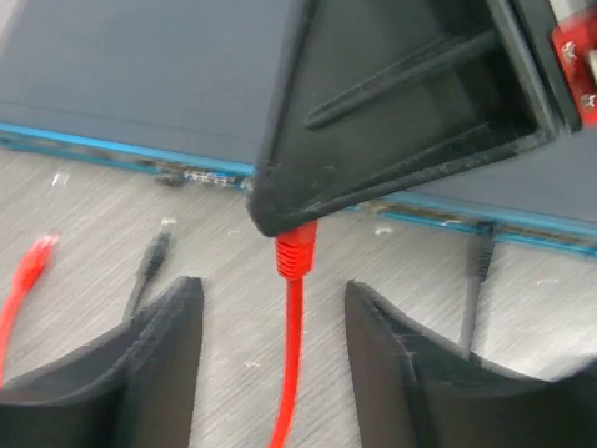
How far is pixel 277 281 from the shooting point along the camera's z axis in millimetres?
306

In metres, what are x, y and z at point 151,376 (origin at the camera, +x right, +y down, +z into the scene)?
(-0.026, 0.027, 0.087)

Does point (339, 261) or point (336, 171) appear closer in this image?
point (336, 171)

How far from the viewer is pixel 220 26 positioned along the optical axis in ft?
1.068

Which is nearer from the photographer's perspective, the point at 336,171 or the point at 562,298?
the point at 336,171

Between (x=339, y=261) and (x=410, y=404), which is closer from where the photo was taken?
(x=410, y=404)

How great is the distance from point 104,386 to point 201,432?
9.43 inches

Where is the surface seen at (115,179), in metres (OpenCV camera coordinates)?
(-0.133, -0.032, 0.351)

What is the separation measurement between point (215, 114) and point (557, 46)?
0.241 m

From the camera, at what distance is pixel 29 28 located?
35.6 centimetres

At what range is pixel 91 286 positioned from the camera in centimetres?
32.7

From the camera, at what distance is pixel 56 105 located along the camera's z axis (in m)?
0.329

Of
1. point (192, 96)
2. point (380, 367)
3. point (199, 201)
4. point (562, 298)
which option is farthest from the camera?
point (199, 201)

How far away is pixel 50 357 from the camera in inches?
12.43

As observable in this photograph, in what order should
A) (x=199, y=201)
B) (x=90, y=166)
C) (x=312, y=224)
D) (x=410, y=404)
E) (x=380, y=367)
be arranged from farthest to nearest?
(x=90, y=166)
(x=199, y=201)
(x=312, y=224)
(x=380, y=367)
(x=410, y=404)

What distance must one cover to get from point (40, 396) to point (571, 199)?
0.258 m

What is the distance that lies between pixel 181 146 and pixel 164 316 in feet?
0.688

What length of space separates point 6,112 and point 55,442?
1.147ft

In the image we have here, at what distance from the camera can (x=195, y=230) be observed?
0.327m

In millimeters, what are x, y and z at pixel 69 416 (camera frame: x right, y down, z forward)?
(-26, 21, 53)

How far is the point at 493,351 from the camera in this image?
0.272 m

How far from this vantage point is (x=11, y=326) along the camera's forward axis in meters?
0.328

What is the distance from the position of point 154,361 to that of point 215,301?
22.3cm
